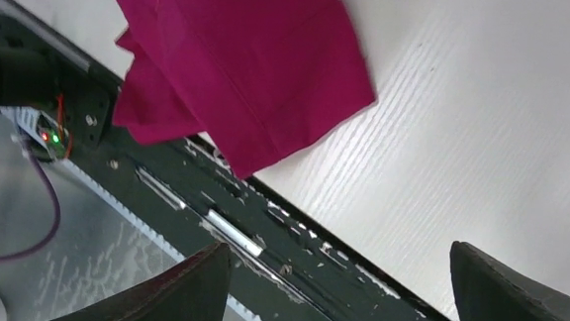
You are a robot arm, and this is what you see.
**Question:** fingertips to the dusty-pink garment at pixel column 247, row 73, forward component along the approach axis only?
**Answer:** Something like 7.7 in.

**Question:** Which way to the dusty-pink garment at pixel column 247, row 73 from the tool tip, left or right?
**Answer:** The answer is left.

